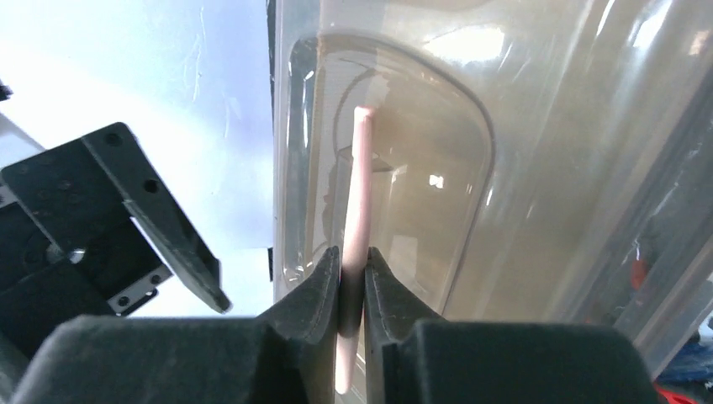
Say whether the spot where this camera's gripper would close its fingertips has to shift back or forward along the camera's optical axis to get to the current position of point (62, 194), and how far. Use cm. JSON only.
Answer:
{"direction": "forward", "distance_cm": 4.1}

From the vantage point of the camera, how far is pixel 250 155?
78.4 cm

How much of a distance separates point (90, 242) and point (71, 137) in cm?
53.0

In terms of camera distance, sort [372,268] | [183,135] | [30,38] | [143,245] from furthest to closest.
1. [183,135]
2. [30,38]
3. [143,245]
4. [372,268]

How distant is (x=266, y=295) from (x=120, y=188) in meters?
0.810

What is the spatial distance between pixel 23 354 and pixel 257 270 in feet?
2.452

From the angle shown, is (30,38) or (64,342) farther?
(30,38)

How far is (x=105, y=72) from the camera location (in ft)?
1.940

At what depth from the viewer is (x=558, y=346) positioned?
0.106ft

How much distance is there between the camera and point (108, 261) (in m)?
0.211

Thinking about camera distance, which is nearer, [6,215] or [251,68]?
[6,215]

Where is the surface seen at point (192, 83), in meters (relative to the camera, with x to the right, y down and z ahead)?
(-0.305, -0.226, 0.671)

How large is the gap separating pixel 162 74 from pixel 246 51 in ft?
0.522

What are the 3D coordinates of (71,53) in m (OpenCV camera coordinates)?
(-0.444, -0.236, 0.559)

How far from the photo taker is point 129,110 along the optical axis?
2.066 feet

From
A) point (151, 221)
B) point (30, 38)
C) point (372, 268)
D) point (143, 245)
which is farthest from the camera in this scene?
point (30, 38)

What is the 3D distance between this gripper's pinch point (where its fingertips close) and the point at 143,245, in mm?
144

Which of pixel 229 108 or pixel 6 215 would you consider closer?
pixel 6 215

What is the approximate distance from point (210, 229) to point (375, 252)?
29.16 inches

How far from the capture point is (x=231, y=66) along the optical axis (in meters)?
0.698

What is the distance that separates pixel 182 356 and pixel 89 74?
28.47 inches

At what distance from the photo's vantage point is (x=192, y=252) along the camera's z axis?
179mm

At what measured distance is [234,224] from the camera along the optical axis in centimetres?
82.4

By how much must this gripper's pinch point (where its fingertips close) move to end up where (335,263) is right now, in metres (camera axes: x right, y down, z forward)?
(0.001, 0.001, -0.029)

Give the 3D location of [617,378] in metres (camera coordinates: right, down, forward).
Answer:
(0.022, 0.015, 0.030)

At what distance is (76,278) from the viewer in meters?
0.195

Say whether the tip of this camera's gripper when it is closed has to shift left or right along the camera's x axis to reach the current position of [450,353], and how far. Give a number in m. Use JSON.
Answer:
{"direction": "right", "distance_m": 0.016}
